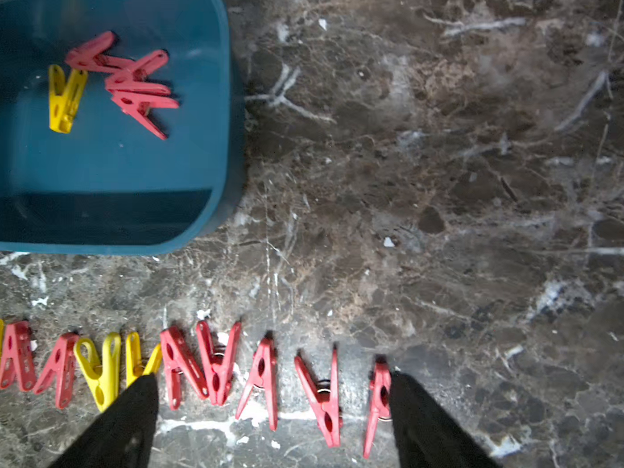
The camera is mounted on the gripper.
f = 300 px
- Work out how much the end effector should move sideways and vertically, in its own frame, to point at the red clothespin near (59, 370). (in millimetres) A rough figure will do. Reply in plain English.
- It's 177 mm to the left and 131 mm down.
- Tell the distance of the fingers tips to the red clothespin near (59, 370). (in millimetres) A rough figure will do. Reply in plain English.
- Close to 244 mm.
